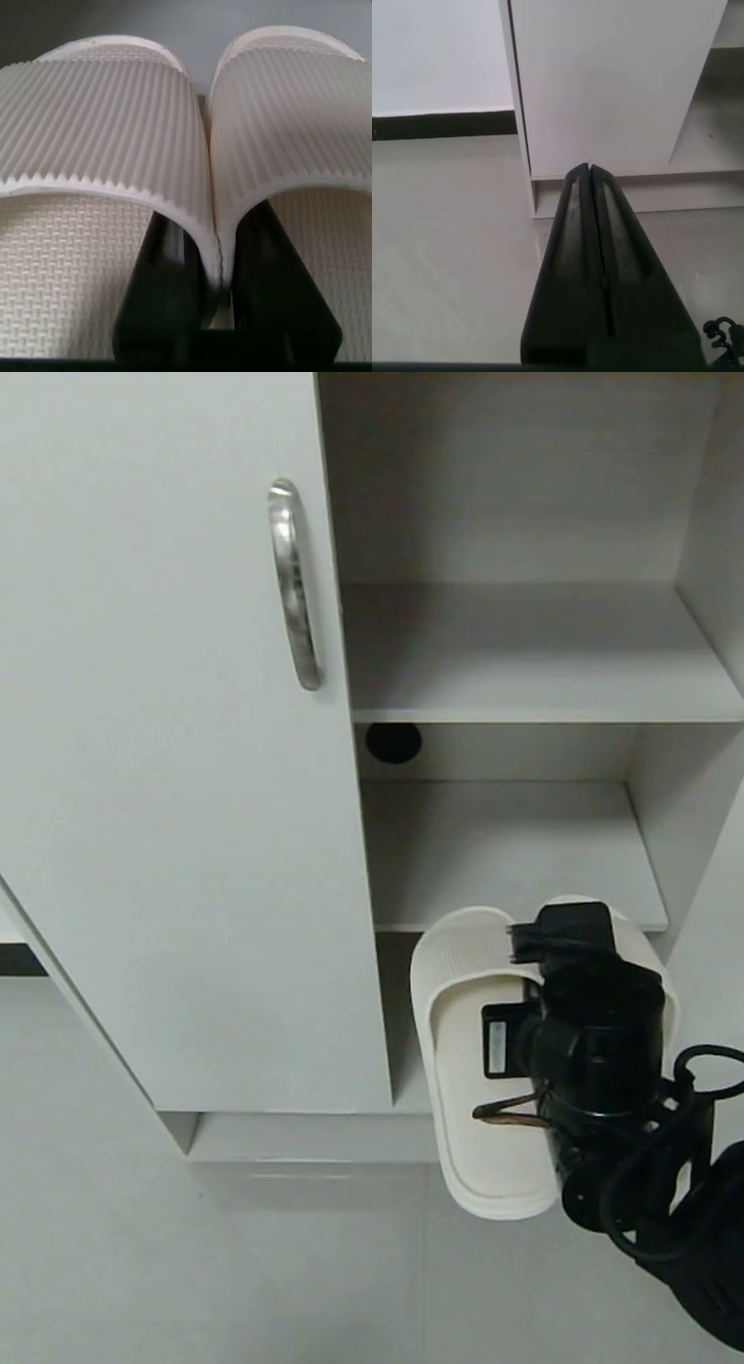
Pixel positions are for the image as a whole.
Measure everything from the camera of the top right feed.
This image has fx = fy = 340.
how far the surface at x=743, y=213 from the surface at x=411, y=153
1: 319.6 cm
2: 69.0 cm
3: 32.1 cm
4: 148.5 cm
2: 69.0 cm
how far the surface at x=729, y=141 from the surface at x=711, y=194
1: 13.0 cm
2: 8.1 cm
1: 13.0 cm
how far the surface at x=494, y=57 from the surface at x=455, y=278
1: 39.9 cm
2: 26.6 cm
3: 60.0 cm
1: 39.9 cm
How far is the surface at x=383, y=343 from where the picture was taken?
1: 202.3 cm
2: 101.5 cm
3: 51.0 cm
3: 51.0 cm
